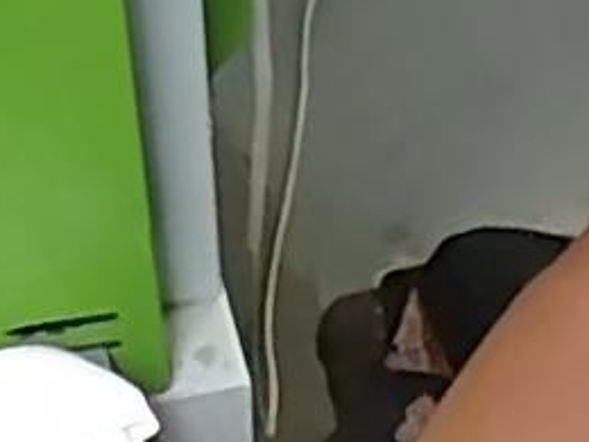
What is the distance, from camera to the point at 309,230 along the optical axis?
63.37 inches

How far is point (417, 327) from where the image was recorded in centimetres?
81.0

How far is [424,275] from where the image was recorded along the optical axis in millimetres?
808

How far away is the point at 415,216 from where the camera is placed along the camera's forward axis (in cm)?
171.5

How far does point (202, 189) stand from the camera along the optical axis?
53.4 centimetres

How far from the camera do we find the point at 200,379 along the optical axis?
1.726 ft

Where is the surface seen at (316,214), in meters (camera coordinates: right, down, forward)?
(0.025, -0.007, 1.631)

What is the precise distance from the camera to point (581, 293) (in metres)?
0.41

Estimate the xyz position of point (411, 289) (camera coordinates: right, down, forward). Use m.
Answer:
(0.070, 0.042, 0.812)

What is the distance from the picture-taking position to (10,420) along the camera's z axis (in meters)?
0.44

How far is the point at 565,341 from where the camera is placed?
381mm

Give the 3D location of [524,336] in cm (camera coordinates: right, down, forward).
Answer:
(6.8, 3.5, 39.9)
